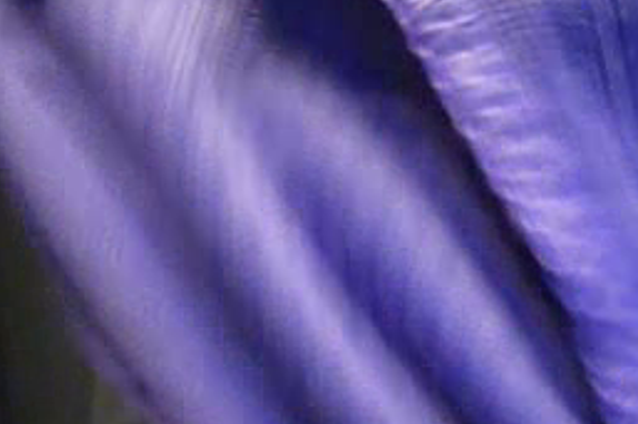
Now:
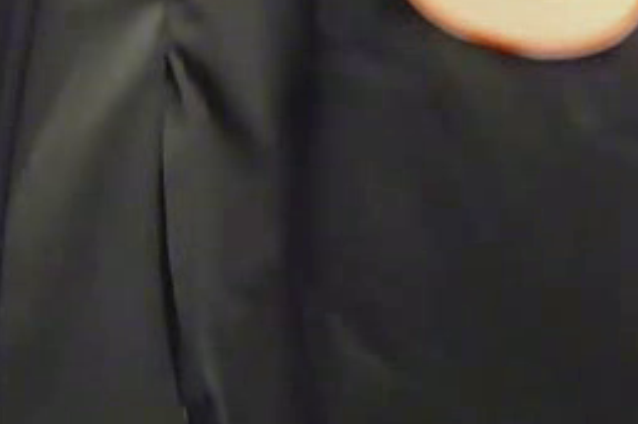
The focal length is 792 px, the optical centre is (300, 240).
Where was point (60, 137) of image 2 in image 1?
out of view
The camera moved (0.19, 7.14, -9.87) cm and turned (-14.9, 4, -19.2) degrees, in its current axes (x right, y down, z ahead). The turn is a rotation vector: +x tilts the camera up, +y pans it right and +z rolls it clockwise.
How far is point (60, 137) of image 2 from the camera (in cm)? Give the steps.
Same point in image 1: out of view, so can't triangulate
Estimated depth ≈ 76.8 cm
